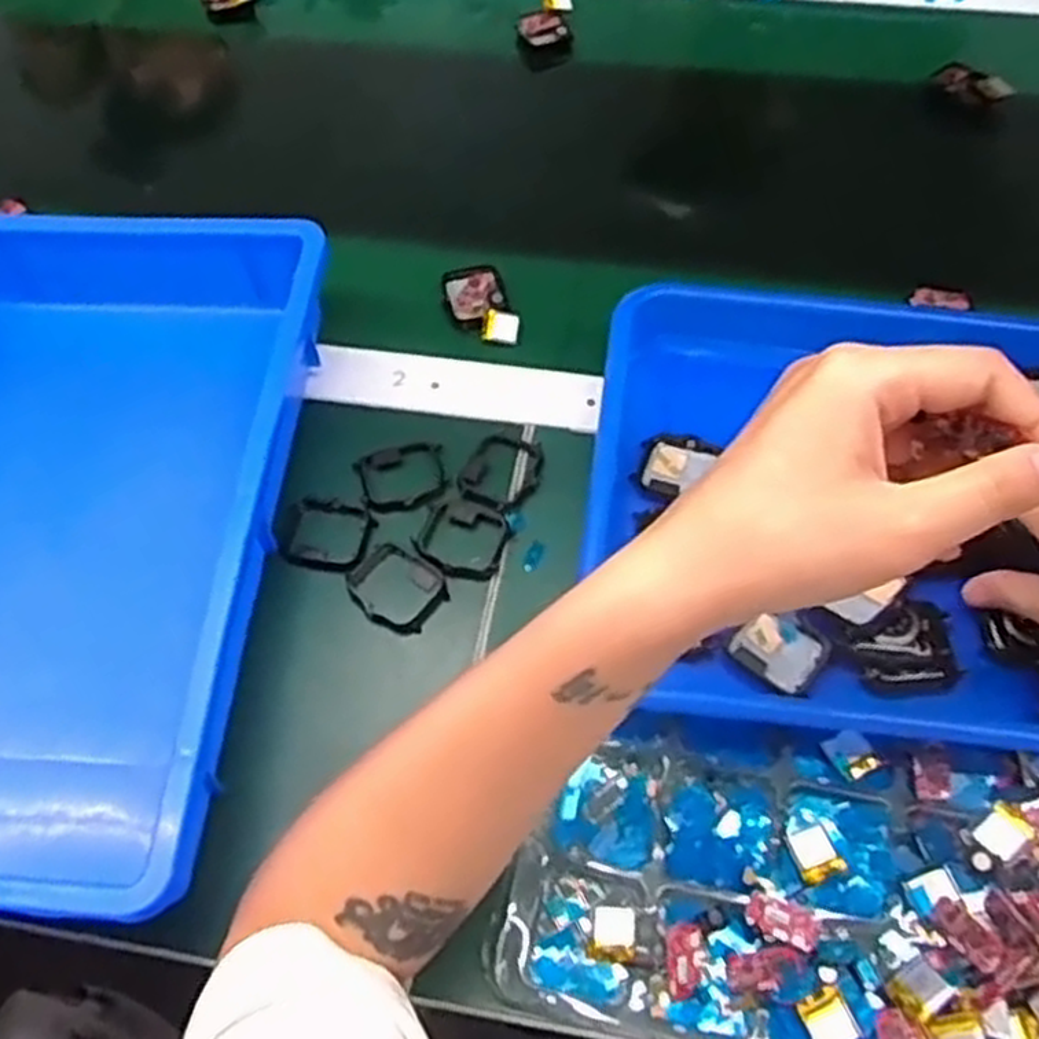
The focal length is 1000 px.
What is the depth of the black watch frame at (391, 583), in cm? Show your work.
Endpoints: (351, 570), (421, 631)
True size ≈ 4.7 cm
Size in pixels = √((421 - 351)² + (631 - 570)²) = 93 px
Depth = focal length · true size / size in pixels = 1000 · 4.7 / 93 = 50.5 cm
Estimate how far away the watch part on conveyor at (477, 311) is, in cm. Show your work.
Endpoints: (472, 267), (510, 346)
True size ≈ 5.3 cm
Size in pixels = √((510 - 472)² + (346 - 267)²) = 88 px
Depth = focal length · true size / size in pixels = 1000 · 5.3 / 88 = 60.2 cm
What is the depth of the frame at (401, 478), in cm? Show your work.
Endpoints: (361, 487), (446, 470)
True size ≈ 4.6 cm
Size in pixels = √((446 - 361)² + (487 - 470)²) = 87 px
Depth = focal length · true size / size in pixels = 1000 · 4.6 / 87 = 52.9 cm
